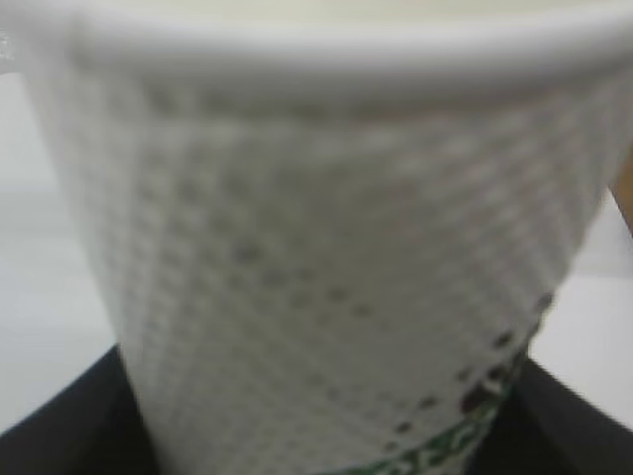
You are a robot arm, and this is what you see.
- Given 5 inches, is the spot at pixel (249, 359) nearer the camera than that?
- yep
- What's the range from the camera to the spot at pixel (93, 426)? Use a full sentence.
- Relative to the camera, the spot at pixel (93, 426) sits at a depth of 3.2 inches.
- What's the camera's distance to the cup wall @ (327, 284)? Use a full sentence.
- Seen from the camera, the cup wall @ (327, 284) lies at a depth of 2.1 inches.
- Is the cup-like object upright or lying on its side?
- It appears upright, with its wide rim at the top.
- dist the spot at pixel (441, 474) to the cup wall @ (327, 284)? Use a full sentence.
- The straight-line distance between the spot at pixel (441, 474) and the cup wall @ (327, 284) is 1.9 inches.
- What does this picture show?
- A blurry close-up of a pale, dotted, cup-like object with a thick rim, in front of a light background with dark shapes at the lower corners.
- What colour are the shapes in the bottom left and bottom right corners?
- Black or very dark grey
